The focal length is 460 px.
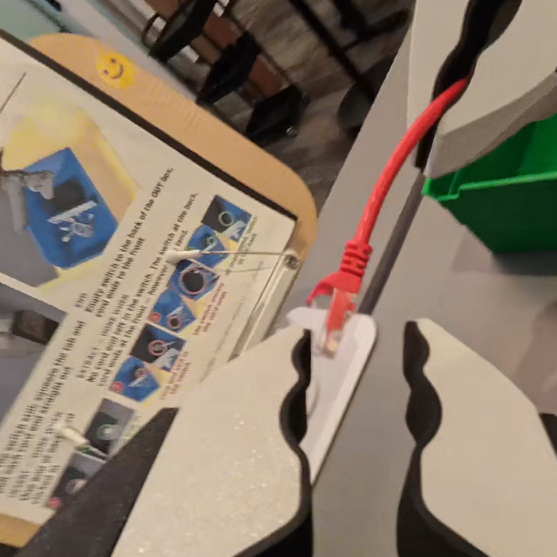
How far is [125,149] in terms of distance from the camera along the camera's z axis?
0.38 metres

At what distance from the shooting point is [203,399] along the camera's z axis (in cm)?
9.7

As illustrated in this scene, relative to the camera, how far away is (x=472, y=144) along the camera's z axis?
0.16 metres

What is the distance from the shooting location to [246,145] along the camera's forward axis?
0.41 metres

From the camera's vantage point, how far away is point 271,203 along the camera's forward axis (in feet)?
1.33

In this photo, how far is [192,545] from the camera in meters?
0.07

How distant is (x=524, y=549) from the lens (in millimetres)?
55

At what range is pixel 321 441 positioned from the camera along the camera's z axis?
43.7cm
